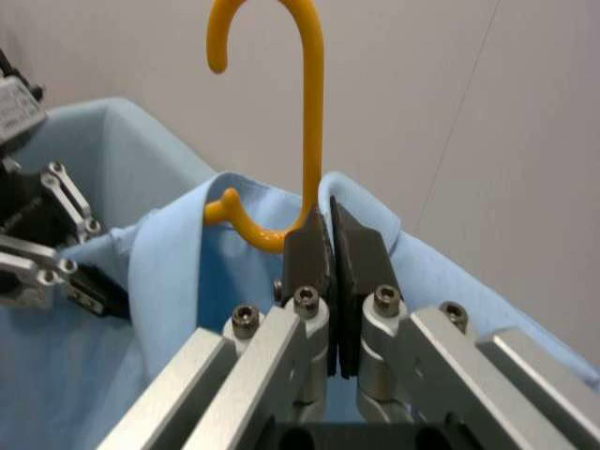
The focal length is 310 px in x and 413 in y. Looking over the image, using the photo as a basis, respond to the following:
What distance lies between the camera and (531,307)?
51.6 cm

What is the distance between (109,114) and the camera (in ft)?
3.743
